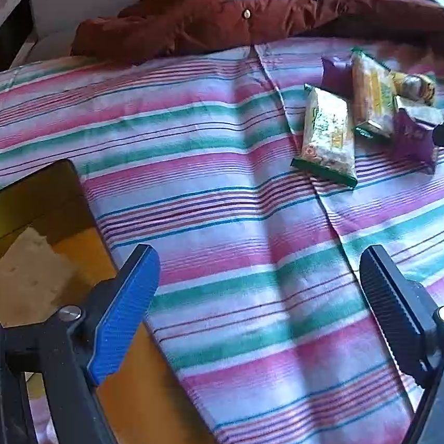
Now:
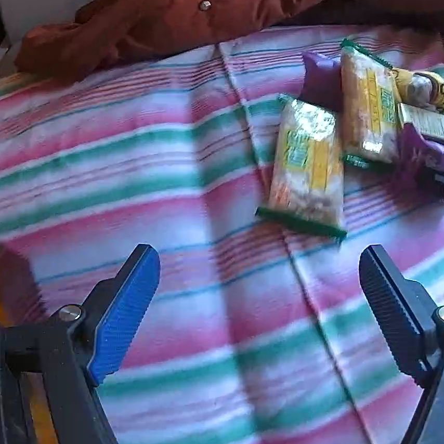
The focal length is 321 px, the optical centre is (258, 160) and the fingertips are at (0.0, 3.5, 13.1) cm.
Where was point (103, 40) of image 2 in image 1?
[164, 33]
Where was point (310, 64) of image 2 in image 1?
[327, 64]
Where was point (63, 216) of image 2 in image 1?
[130, 163]
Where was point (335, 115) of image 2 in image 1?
[347, 100]
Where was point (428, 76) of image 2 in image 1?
[418, 76]
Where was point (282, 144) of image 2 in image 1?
[310, 116]
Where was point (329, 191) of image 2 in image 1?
[345, 150]
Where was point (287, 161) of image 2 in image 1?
[314, 128]
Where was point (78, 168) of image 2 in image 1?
[141, 129]
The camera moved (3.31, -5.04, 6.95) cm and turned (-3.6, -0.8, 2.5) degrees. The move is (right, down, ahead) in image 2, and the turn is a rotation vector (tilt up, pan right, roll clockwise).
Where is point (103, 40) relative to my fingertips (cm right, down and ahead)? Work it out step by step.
Same point in image 1: (164, 33)
Lens distortion: too large to triangulate
Depth ≈ 24.9 cm
Right of the camera ≈ -13.9 cm
Down from the camera ≈ -10.8 cm
From the fingertips = (right, down, depth) − fingertips = (-13.9, -10.8, 24.9) − (0.0, 3.5, 13.1) = (-13.9, -14.3, 11.8) cm
Would closing now pinch that exact spot? no
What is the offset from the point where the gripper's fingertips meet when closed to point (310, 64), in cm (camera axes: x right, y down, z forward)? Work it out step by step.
Same point in image 1: (327, 64)
Lens distortion: too large to triangulate
Depth ≈ 26.8 cm
Right of the camera ≈ 4.5 cm
Down from the camera ≈ -8.4 cm
From the fingertips = (right, down, depth) − fingertips = (4.5, -8.4, 26.8) − (0.0, 3.5, 13.1) = (4.5, -11.9, 13.7) cm
Would closing now pinch that exact spot? no
